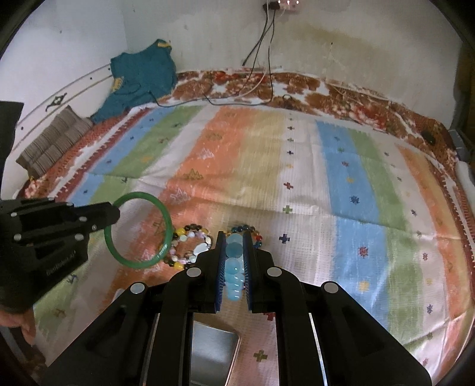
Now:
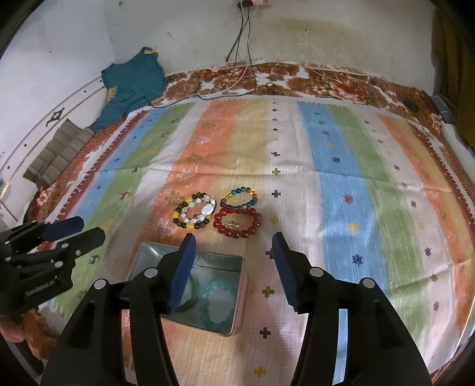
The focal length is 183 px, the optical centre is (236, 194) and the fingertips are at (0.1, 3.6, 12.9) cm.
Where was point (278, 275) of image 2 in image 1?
[274, 340]
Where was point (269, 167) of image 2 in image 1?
[279, 203]
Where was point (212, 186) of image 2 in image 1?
[209, 217]
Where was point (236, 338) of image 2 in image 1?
out of view
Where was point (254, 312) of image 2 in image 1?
[241, 374]
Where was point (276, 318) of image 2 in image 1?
[266, 383]
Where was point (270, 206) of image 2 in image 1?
[275, 254]
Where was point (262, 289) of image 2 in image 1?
[254, 353]
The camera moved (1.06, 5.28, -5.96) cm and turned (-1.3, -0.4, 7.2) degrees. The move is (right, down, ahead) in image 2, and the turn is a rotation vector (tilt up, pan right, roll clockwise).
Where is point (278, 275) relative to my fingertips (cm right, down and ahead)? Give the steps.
In image 1: (274, 340)
Lens distortion: too large to triangulate
Depth ≈ 22.5 cm
Right of the camera ≈ 5.6 cm
Down from the camera ≈ 11.1 cm
Offset = (right, down, depth) − fingertips = (5.6, 11.1, 22.5) − (0.1, 3.6, 12.9) = (5.5, 7.5, 9.6) cm
Would closing now pinch that exact spot? no
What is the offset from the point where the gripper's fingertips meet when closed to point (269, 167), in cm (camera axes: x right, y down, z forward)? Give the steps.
In image 1: (279, 203)
Lens distortion: small
With the camera's turn undone = (279, 203) rotated by (1.3, 0.4, -7.2) degrees = (281, 193)
Shift in y = 193 − 167 = 26 px
Pixels from centre = 193 − 194 = -1 px
Depth = (focal length × move down − pixels from centre × move ahead) ÷ shift = (183 × 5.28 − (-1) × (-5.96)) ÷ 26 = (966.24 − 5.96) ÷ 26 = 960.28 ÷ 26 = 36.9 cm
Right of the camera = (x − centre x) × depth ÷ focal length = (269 − 236) × 36.9 ÷ 183 = 6.7 cm
Down from the camera = (y − centre y) × depth ÷ focal length = (167 − 194) × 36.9 ÷ 183 = -5.4 cm
Offset = (right, down, depth) − fingertips = (6.7, -5.4, 36.9) − (0.1, 3.6, 12.9) = (6.6, -9.0, 24.0) cm
Would closing now pinch that exact spot? no
